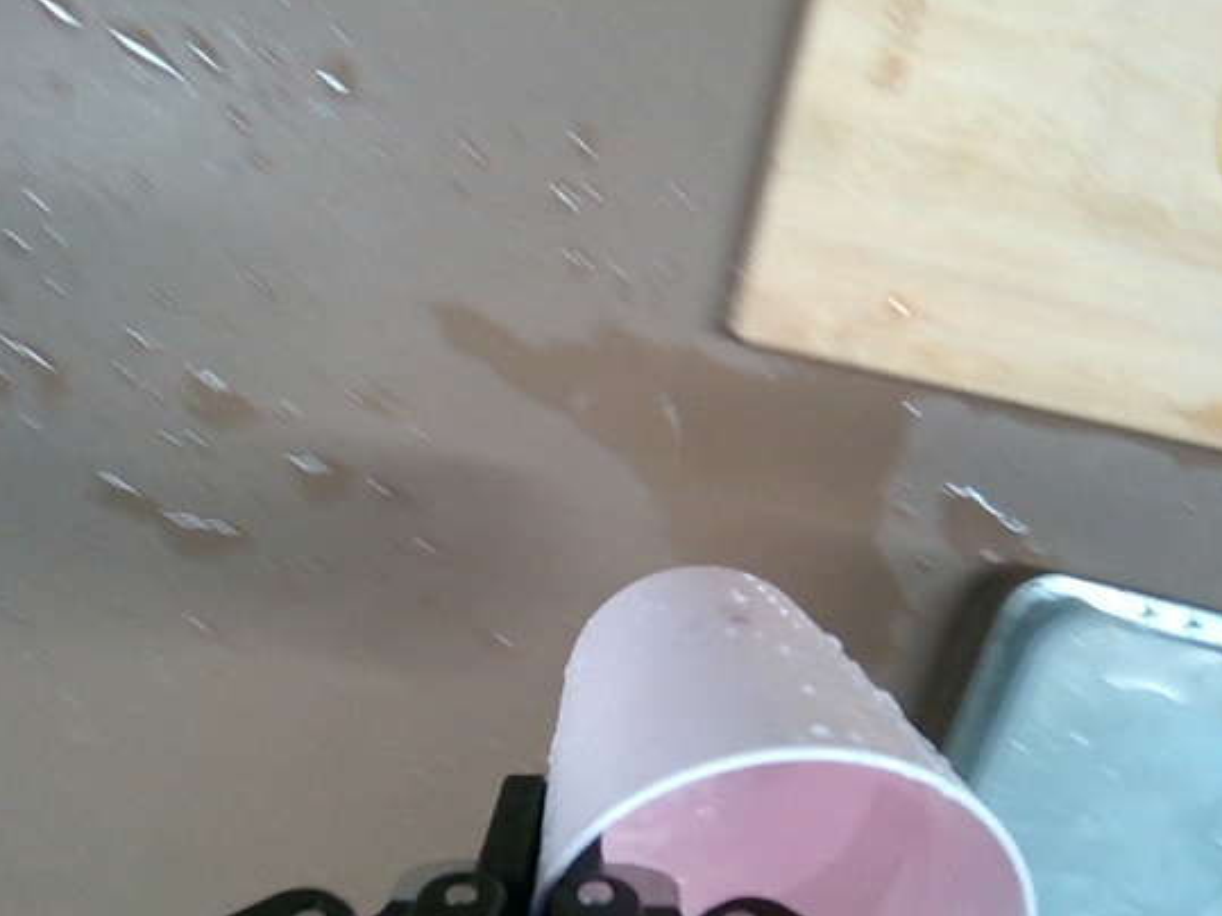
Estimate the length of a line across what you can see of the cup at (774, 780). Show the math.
Actual size ≈ 7.5 cm
Edges: (555, 737), (1000, 825)
Size in pixels = √((1000 - 555)² + (825 - 737)²) = 454 px
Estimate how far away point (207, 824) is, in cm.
35.8
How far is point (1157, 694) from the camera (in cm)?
31.0
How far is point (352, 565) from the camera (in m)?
0.329
